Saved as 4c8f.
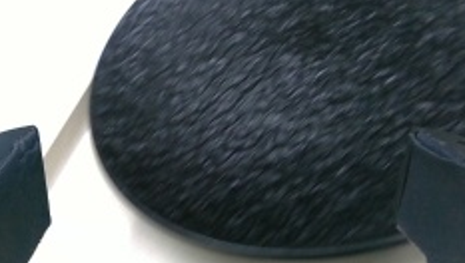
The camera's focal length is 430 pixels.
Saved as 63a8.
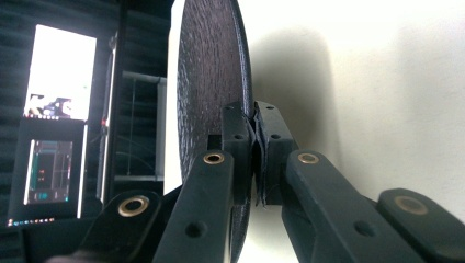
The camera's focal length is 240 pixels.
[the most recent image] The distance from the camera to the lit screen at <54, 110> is 1532 millimetres.
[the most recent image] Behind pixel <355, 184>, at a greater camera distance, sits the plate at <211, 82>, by 32 millimetres.
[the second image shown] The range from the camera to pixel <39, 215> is 1415 millimetres.
